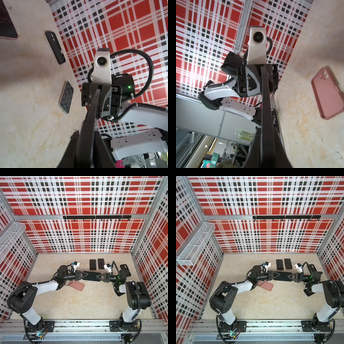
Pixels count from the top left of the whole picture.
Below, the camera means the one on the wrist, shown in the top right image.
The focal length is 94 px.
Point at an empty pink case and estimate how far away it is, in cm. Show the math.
Location: (329, 93)
Endpoints: (315, 98), (338, 86)
Size in the image = √((338 − 315)² + (98 − 86)²) = 26 px
Actual size ≈ 7.7 cm
Distance = focal length × actual size ÷ size in the image = 94 × 7.7 ÷ 26 = 27.8 cm
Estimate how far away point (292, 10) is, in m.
0.694
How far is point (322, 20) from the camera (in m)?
0.434
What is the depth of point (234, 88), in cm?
35.9
